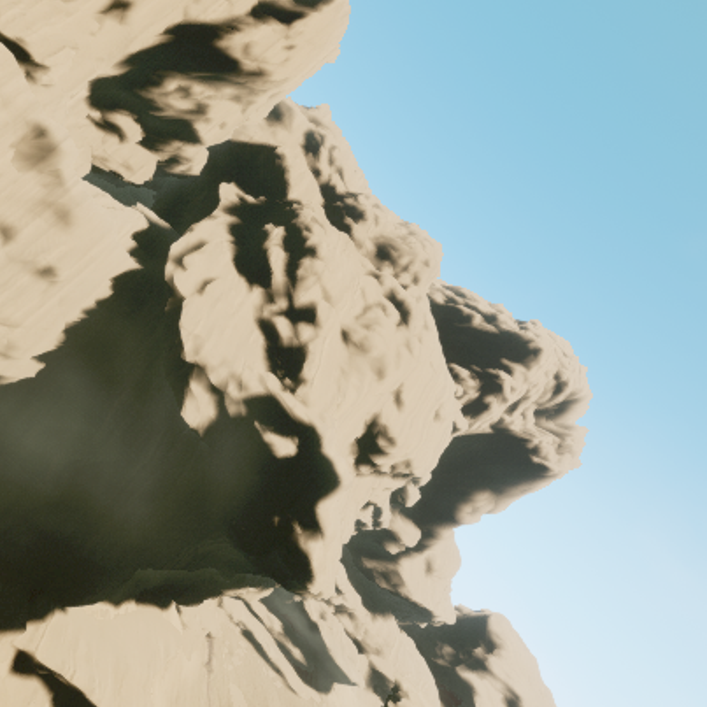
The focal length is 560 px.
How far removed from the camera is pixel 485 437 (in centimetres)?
6772

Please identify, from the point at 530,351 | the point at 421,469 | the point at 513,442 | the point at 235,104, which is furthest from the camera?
the point at 513,442

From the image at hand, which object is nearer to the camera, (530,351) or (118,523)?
(118,523)

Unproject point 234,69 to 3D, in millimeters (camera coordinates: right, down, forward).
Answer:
(-7355, -17480, 33179)

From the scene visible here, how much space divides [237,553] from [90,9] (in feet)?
100.0

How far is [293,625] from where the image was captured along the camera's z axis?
63627 mm

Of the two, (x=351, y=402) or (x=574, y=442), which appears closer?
(x=351, y=402)

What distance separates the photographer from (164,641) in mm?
41856

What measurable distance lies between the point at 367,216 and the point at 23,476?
37251 millimetres

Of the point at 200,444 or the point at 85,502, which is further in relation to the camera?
the point at 200,444

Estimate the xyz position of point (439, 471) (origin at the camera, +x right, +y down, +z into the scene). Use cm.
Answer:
(1004, 1416, 7090)

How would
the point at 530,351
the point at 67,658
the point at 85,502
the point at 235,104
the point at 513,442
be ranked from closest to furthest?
the point at 85,502, the point at 67,658, the point at 235,104, the point at 530,351, the point at 513,442

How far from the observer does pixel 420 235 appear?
2231 inches

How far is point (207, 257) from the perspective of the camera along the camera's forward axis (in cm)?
3535

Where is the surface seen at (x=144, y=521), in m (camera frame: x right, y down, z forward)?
(-11.12, 8.92, 28.88)

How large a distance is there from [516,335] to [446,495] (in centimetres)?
2293

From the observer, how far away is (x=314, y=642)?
62178mm

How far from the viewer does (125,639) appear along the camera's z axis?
37.6 meters

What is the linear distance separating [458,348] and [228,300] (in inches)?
1323

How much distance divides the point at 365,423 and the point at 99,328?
63.8 feet

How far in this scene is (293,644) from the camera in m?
60.2

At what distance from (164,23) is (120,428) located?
22.4 m

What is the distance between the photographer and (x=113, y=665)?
3414 cm
